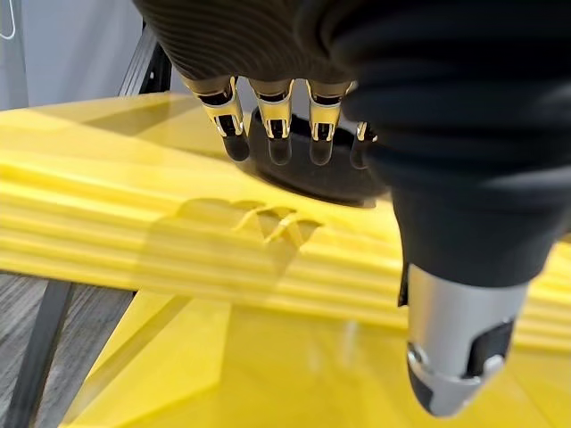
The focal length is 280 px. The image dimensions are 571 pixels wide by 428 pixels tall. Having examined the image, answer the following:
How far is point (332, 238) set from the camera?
6.20 inches

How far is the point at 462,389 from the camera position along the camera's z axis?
0.220 feet

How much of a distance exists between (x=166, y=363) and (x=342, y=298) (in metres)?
0.340

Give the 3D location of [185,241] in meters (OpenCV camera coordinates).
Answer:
(-0.053, 0.006, 0.139)

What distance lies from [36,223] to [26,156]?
36 mm

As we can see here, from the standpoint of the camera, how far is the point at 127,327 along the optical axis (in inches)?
16.37

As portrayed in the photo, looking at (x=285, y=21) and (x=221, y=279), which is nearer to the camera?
(x=285, y=21)

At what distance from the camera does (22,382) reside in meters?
0.339

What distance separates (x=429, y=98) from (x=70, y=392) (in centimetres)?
73.5

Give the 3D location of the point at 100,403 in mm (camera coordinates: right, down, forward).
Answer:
(-225, 204, 328)

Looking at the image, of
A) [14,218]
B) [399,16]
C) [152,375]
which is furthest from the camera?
[152,375]

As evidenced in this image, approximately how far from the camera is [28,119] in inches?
7.14

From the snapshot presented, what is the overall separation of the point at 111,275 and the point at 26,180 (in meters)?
0.055

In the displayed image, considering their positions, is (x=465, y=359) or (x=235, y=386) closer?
(x=465, y=359)

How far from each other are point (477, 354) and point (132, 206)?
0.466 ft

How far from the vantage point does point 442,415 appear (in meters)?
0.074

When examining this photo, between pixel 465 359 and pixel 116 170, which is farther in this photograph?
pixel 116 170

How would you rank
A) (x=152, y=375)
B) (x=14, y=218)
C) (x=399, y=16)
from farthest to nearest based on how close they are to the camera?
1. (x=152, y=375)
2. (x=14, y=218)
3. (x=399, y=16)

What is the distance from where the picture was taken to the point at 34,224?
12.7 cm

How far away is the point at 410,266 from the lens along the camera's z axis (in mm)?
67

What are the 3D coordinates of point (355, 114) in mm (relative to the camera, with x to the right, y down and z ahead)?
(15, -27, 65)

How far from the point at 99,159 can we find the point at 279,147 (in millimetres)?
102

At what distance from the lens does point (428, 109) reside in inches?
1.95
